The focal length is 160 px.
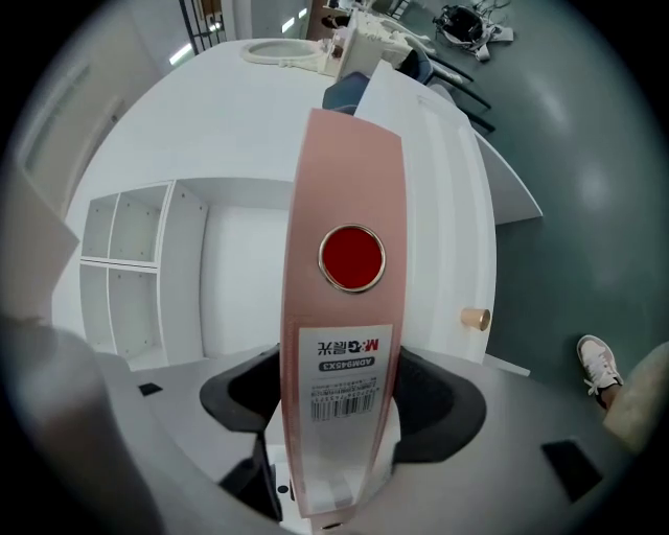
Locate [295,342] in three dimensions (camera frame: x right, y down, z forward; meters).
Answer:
(-0.018, 0.031, 0.061)

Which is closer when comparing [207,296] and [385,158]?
[385,158]

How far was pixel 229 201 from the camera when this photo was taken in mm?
546

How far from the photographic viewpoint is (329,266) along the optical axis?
0.068m

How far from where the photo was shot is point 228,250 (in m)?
0.600

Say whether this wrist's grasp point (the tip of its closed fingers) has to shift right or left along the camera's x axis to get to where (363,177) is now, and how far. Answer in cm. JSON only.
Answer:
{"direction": "right", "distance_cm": 2.0}

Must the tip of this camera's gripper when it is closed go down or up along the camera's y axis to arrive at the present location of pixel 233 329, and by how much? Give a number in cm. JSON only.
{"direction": "down", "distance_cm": 22.1}

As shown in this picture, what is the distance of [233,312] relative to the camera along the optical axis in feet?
1.980

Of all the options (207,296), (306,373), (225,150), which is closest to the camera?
(306,373)

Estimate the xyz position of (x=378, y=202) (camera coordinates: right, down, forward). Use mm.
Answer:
(21, -34, 76)

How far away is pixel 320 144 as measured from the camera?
0.225 ft

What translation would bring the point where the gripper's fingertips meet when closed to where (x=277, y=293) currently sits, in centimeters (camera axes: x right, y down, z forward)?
(-25.3, 5.5, 54.4)

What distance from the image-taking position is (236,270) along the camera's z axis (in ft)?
2.000

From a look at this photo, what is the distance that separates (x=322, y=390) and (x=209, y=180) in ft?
2.013

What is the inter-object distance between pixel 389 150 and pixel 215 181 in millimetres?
565

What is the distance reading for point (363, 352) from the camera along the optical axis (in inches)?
2.72

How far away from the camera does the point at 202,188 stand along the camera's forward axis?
1.379ft

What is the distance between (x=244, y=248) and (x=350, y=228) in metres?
0.686

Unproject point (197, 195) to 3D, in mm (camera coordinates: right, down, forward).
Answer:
(-552, -283, 464)

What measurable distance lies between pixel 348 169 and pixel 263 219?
2.206 feet

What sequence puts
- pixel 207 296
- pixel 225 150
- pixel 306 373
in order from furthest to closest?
1. pixel 207 296
2. pixel 225 150
3. pixel 306 373

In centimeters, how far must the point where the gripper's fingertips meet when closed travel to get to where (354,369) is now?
4.2

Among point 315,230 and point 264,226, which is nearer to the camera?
point 315,230

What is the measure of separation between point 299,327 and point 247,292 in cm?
67.6

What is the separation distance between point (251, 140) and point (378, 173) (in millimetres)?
751

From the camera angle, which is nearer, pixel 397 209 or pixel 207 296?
pixel 397 209

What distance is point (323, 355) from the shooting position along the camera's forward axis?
0.208ft
